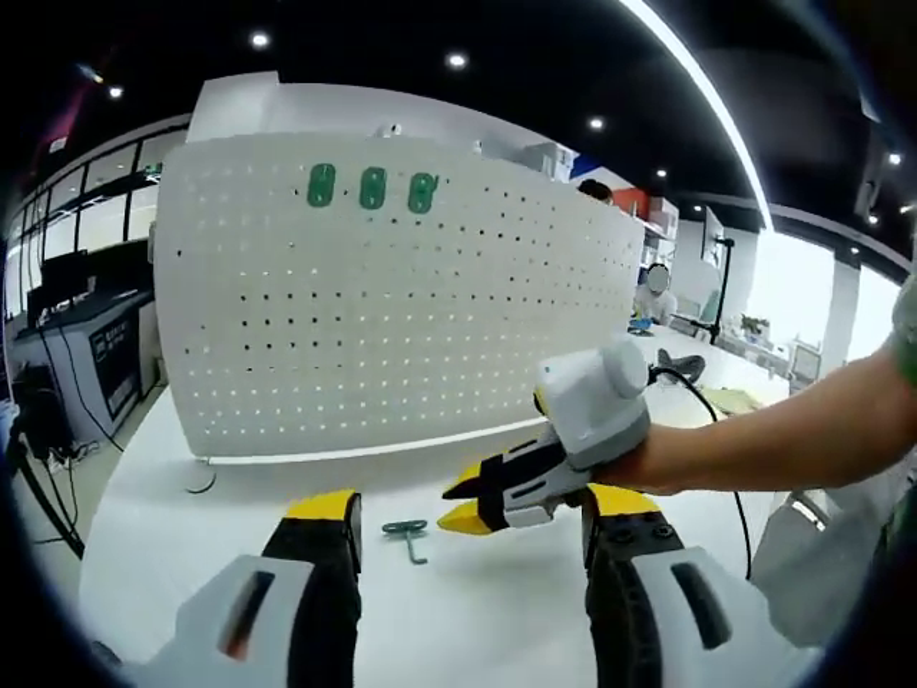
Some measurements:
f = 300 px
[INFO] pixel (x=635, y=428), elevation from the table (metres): 0.170
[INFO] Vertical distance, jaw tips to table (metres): 0.171
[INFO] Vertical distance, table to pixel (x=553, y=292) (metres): 0.218
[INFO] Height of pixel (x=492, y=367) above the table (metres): 0.110
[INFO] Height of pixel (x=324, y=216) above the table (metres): 0.284
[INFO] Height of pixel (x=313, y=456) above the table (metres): 0.000
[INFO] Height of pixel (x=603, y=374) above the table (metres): 0.204
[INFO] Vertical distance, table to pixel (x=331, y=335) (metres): 0.162
